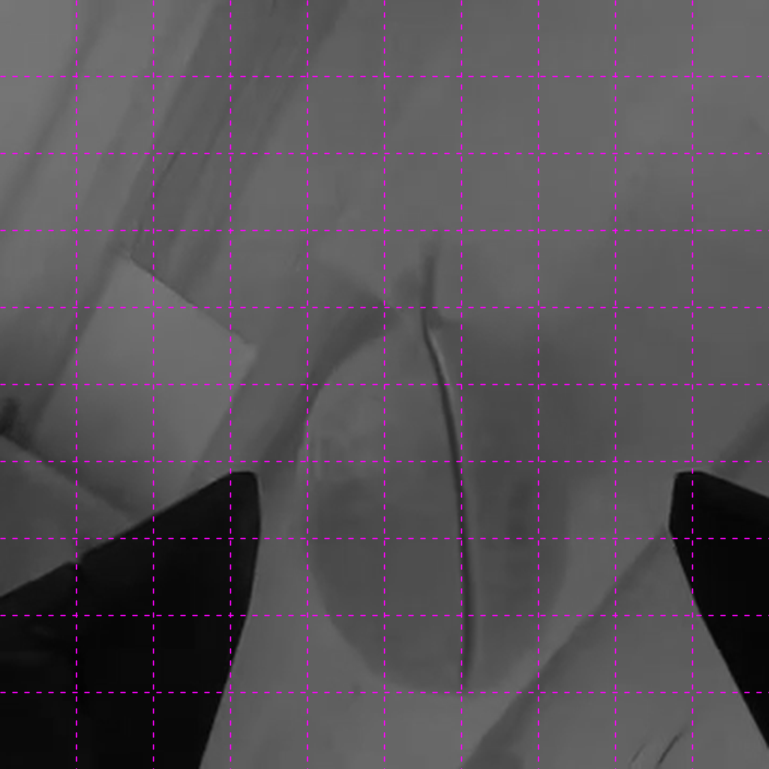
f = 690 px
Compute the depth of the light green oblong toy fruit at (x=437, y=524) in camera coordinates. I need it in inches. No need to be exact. 5 in.
